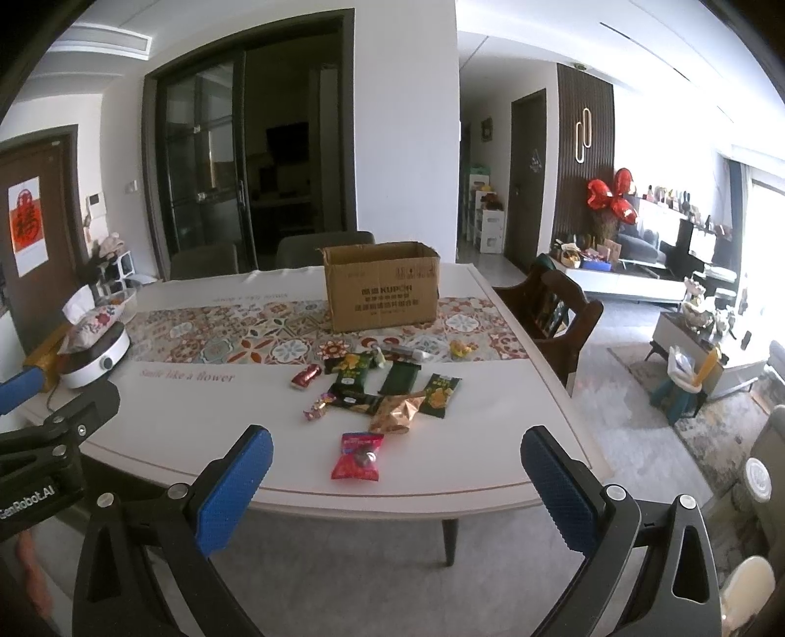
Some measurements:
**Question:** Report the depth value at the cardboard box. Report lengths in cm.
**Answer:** 59.2

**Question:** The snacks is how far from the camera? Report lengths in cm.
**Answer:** 47.2

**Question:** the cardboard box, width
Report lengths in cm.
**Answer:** 22.9

